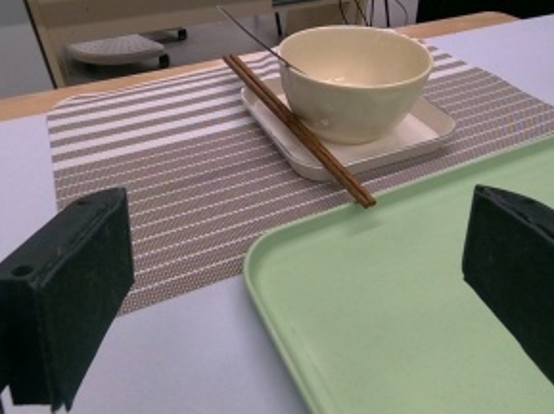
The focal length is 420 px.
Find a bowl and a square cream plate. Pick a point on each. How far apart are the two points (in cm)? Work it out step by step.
Bowl: pixel (355, 66), depth ≈ 37.8 cm
Square cream plate: pixel (420, 135), depth ≈ 35.1 cm
Offset across the image ≈ 8.2 cm
Depth offset = 37.8 - 35.1 = 2.7 cm
Distance = sqrt(offset across the image^2 + depth offset^2) = sqrt(8.2^2 + 2.7^2) = 8.6 cm
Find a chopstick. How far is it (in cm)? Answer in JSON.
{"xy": [267, 96], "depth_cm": 36.3}
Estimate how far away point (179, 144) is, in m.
0.35
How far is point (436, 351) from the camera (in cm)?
20.4
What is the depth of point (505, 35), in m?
0.54
